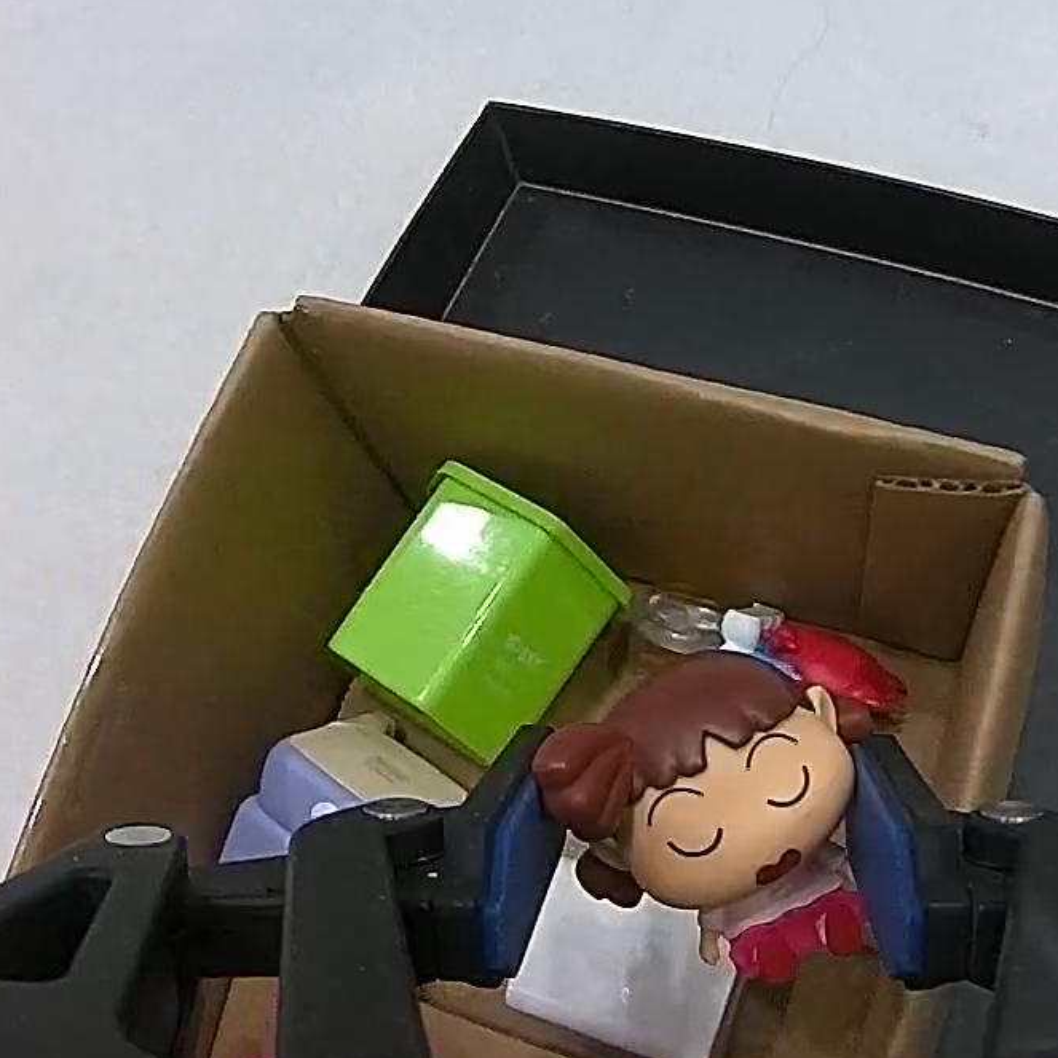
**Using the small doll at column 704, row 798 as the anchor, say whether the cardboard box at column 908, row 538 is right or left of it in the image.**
right

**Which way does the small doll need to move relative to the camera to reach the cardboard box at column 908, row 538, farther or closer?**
farther

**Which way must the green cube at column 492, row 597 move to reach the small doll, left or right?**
right

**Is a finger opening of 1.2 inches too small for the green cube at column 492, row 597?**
Yes.

